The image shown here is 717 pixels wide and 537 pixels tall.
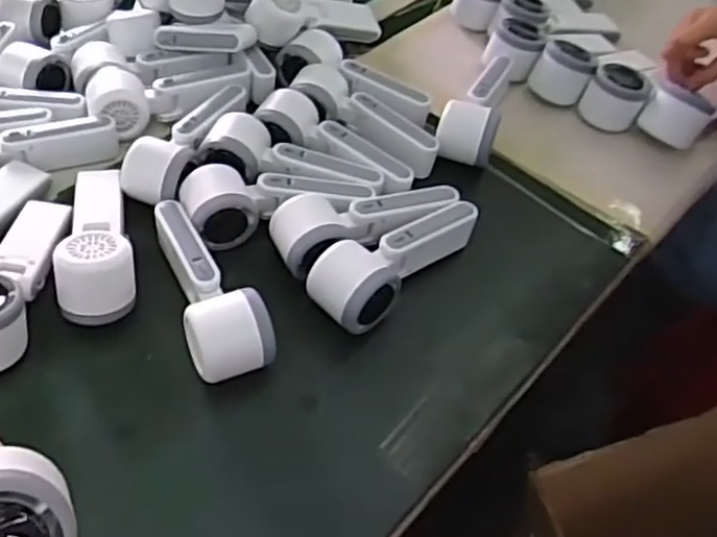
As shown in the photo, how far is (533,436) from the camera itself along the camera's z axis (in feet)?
4.247

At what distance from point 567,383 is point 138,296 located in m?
0.857

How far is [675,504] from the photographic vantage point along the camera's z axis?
0.996m

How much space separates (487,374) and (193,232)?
25.5cm

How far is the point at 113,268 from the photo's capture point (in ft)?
1.782

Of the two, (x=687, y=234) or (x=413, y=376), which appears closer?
(x=413, y=376)

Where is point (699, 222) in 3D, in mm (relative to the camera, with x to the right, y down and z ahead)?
(398, -56, 907)

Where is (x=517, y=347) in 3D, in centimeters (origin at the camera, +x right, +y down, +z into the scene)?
(12.3, 6.1, 60.2)

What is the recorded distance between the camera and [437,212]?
0.637 meters

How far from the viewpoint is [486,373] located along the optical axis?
58.4 centimetres

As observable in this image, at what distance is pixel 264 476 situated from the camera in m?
0.514

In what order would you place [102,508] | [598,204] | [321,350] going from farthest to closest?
1. [598,204]
2. [321,350]
3. [102,508]

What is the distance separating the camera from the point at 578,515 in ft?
4.028

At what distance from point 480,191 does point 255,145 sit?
0.758ft

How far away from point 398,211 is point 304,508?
254 millimetres

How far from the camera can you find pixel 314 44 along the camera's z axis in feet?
2.473

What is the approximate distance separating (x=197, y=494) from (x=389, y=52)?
0.559 m

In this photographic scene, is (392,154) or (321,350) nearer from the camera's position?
(321,350)

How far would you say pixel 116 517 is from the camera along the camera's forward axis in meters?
0.485

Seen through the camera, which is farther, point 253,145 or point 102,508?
point 253,145

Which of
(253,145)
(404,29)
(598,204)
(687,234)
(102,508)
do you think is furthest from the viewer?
(687,234)

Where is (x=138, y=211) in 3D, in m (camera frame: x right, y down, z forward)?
(-0.191, -0.049, 0.620)

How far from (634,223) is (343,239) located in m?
0.312
